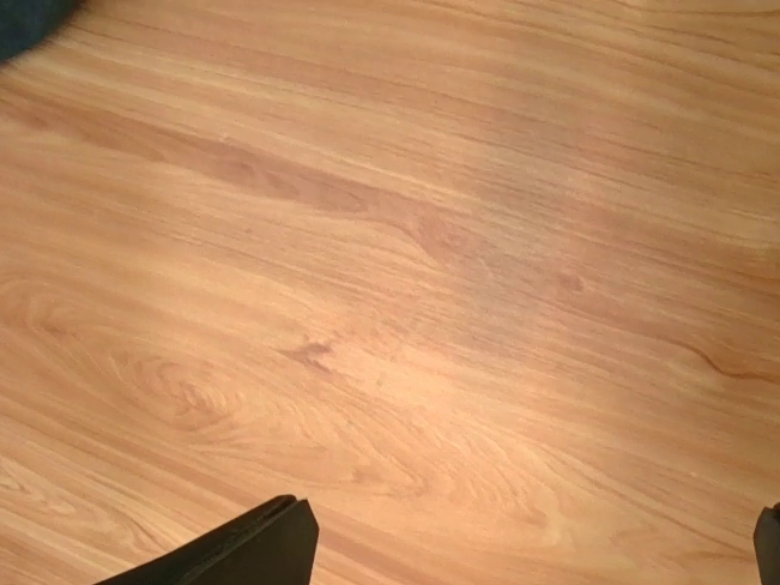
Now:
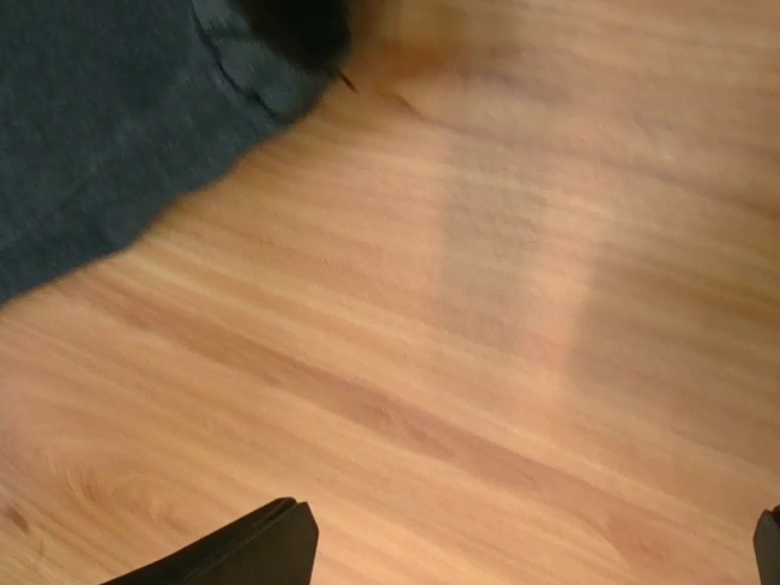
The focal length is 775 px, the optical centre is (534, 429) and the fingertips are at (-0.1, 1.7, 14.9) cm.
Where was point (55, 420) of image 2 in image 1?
out of view
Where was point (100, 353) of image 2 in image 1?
out of view
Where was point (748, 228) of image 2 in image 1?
out of view
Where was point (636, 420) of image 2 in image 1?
[437, 132]
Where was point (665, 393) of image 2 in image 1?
[455, 106]
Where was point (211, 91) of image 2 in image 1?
out of view
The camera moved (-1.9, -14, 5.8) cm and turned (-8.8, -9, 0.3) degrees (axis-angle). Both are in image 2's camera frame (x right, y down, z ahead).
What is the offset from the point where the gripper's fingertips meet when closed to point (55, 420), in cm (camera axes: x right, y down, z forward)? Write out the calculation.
Match in image 1: out of view, so can't triangulate
Estimated depth ~ 31.9 cm
Right of the camera ~ -19.9 cm
Down from the camera ~ -0.4 cm
From the fingertips = (right, down, depth) - fingertips = (-19.9, -0.4, 31.9) - (-0.1, 1.7, 14.9) = (-19.8, -2.1, 17.0) cm
Between the fingers? no
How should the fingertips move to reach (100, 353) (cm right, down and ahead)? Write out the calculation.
Match in image 1: out of view, so can't triangulate
Estimated depth ~ 28.5 cm
Right of the camera = (x - centre x) * depth / focal length = (100 - 534) * 28.5 / 775 = -16.0 cm
Down from the camera = (y - centre y) * depth / focal length = (353 - 429) * 28.5 / 775 = -2.8 cm
From the fingertips = (right, down, depth) - fingertips = (-16.0, -2.8, 28.5) - (-0.1, 1.7, 14.9) = (-15.9, -4.5, 13.6) cm
Between the fingers? no
